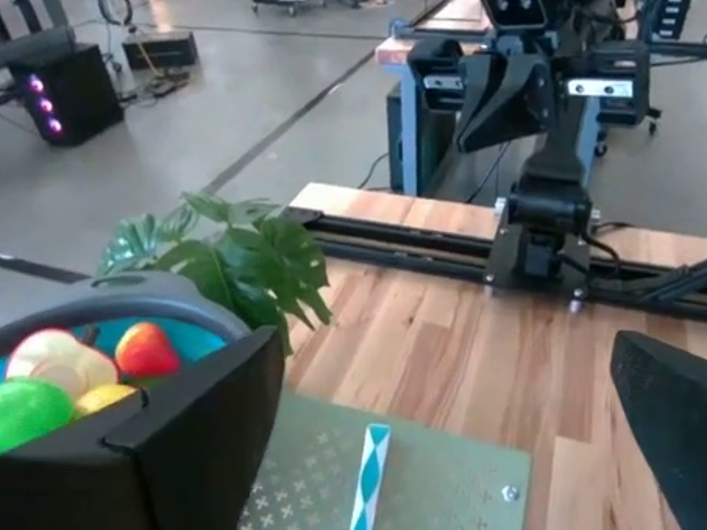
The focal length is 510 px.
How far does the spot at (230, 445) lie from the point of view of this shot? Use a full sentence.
The spot at (230, 445) appears at a camera distance of 3.3 inches.
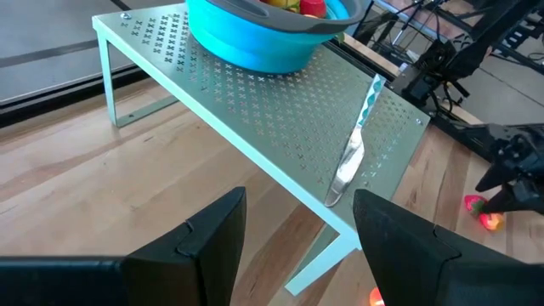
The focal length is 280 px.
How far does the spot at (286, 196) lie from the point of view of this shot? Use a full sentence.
The spot at (286, 196) appears at a camera distance of 15.2 inches.
